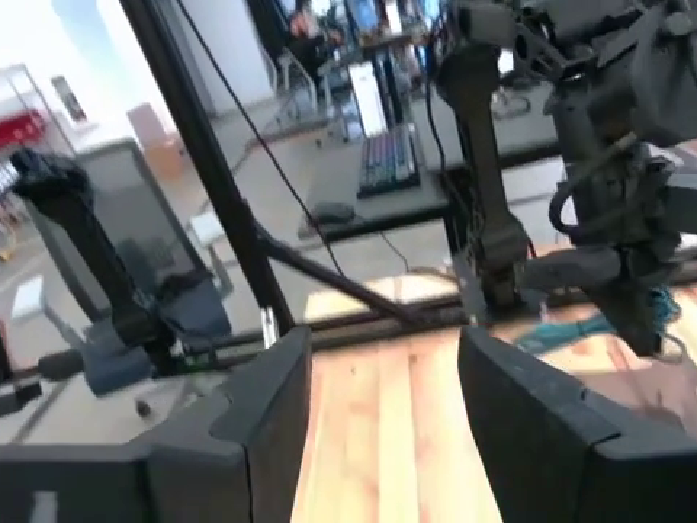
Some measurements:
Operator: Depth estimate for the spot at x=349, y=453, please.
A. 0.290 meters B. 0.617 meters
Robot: B
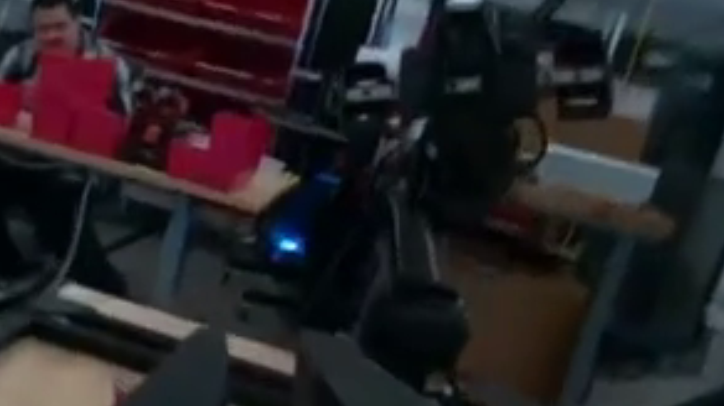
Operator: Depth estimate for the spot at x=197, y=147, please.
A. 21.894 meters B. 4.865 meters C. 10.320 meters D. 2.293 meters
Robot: D
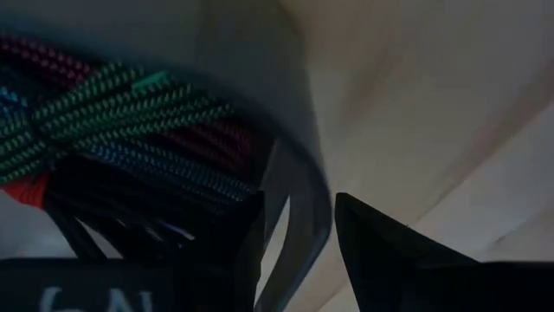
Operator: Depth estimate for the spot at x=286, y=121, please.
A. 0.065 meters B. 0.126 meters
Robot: B
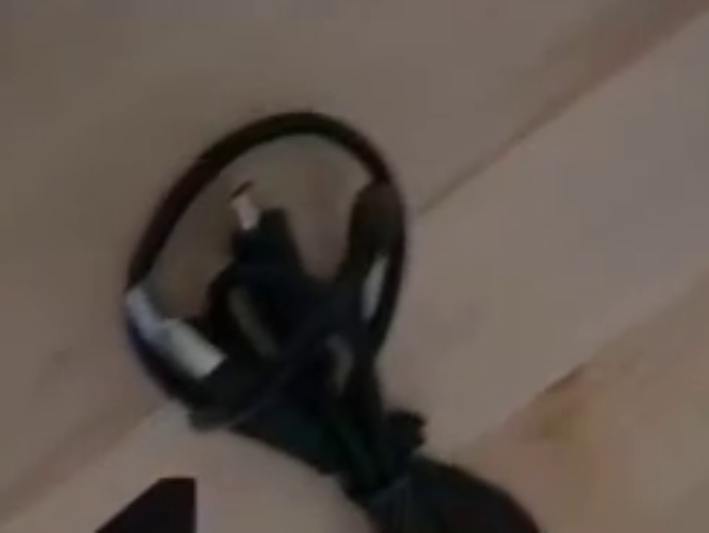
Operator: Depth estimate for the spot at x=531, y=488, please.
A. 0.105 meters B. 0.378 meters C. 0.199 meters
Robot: C
